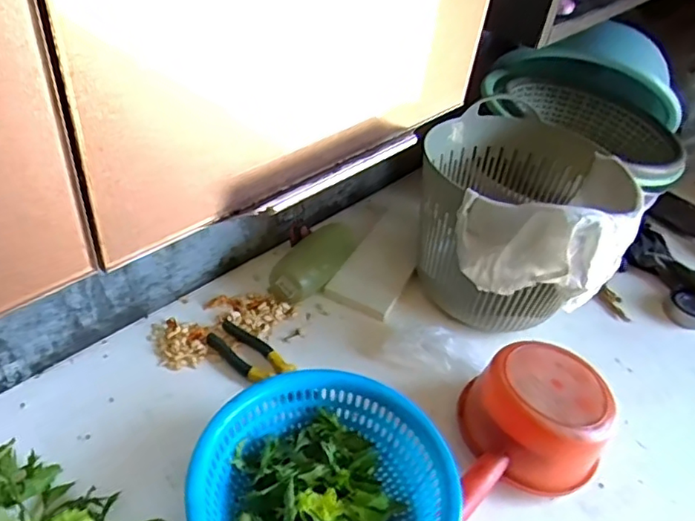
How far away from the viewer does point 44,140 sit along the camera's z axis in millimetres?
230

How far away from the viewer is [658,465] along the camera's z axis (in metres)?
0.732

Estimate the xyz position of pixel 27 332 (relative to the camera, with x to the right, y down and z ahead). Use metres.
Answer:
(-0.376, 0.084, 0.665)

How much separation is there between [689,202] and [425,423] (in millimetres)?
876

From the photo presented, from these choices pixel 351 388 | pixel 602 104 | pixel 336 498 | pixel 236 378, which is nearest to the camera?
pixel 336 498

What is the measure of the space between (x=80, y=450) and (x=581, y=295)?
0.622 metres

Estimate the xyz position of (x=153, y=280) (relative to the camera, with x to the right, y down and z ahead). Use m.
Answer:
(-0.262, 0.027, 0.775)

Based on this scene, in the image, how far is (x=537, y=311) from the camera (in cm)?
79.6

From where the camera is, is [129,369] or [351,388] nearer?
[351,388]

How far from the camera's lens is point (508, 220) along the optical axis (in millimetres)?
692

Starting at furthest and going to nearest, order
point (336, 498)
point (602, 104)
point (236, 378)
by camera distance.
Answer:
1. point (602, 104)
2. point (236, 378)
3. point (336, 498)

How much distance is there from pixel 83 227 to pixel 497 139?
0.728 meters

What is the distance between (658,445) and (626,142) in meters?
0.599

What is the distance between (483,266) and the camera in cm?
72.9

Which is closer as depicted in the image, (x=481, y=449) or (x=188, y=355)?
(x=481, y=449)

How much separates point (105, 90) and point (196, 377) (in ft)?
1.817

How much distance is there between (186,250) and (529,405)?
1.550 ft

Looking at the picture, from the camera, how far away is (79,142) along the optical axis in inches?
9.56

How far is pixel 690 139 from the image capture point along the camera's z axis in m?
1.158

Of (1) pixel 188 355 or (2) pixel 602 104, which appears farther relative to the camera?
(2) pixel 602 104

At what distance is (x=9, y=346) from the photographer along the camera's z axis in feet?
2.167

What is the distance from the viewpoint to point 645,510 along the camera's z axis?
2.235ft

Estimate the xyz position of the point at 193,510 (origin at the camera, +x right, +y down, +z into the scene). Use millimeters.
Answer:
(-143, 233, 536)
